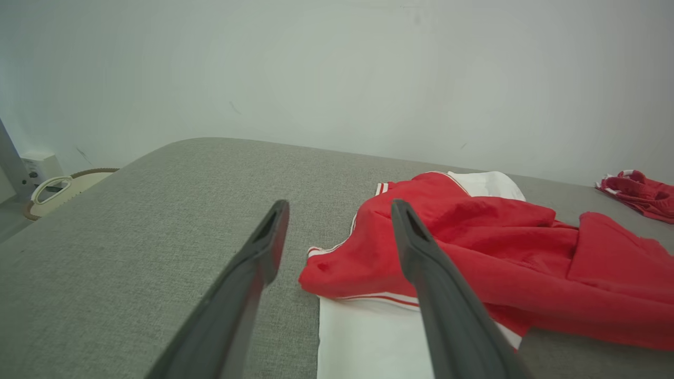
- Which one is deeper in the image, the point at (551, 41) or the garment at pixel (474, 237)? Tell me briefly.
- Probably the point at (551, 41).
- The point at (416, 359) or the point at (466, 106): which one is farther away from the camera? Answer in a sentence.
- The point at (466, 106) is the farther one.
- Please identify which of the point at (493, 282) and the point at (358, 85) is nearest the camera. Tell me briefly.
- Should be the point at (493, 282).
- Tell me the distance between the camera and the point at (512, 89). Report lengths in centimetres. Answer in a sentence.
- The camera is 54.0 cm from the point at (512, 89).
